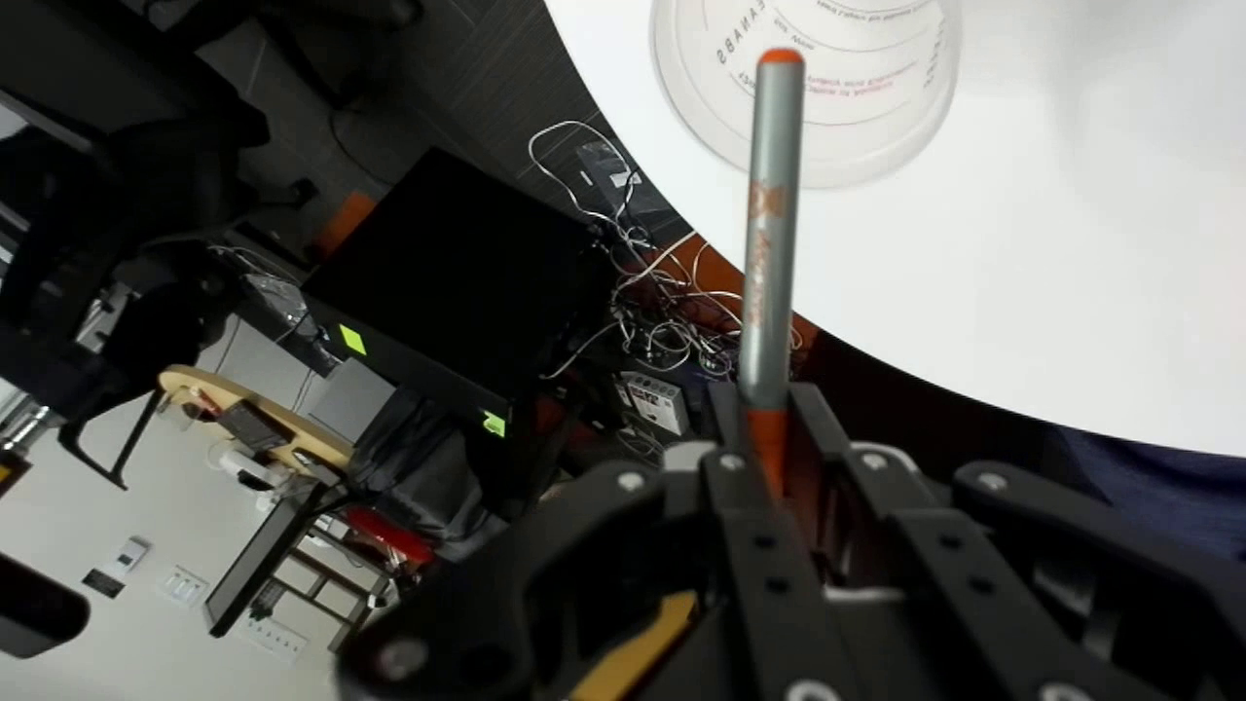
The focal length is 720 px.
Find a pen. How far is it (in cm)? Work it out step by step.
Position in the image: (773, 235)
Edge pixels: (745, 270), (792, 272)
Apparent size = √((792 − 745)² + (272 − 270)²) = 47 px
True size ≈ 1.1 cm
Distance = focal length × true size / apparent size = 720 × 1.1 / 47 = 16.9 cm
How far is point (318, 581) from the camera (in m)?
2.68
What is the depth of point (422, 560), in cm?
213.9
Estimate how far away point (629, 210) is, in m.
1.75
